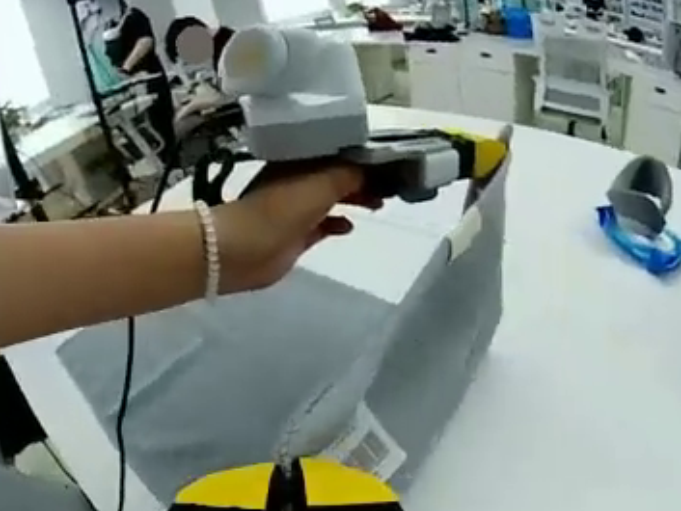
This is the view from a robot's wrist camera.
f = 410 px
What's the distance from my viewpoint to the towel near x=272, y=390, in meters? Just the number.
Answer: 0.409
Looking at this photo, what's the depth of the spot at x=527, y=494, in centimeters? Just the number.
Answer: 28.7
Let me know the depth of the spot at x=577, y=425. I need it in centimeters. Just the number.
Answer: 33.3
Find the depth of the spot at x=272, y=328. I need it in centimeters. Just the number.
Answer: 48.6
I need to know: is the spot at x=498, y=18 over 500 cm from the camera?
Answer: no
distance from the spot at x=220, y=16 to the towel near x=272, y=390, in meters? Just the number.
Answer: 4.841
